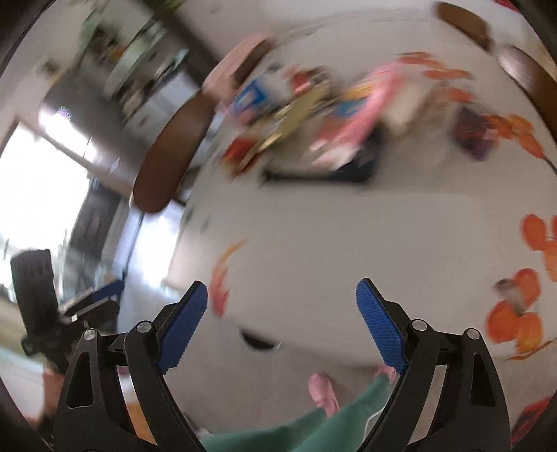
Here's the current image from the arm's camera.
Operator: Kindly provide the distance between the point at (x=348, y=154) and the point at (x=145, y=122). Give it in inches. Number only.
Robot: 65.3
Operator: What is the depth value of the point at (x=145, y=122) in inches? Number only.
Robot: 48.9
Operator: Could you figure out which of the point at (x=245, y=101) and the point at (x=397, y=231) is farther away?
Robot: point at (x=245, y=101)
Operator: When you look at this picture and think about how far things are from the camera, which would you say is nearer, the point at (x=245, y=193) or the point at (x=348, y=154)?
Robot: point at (x=348, y=154)
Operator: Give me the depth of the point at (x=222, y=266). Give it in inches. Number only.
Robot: 12.6
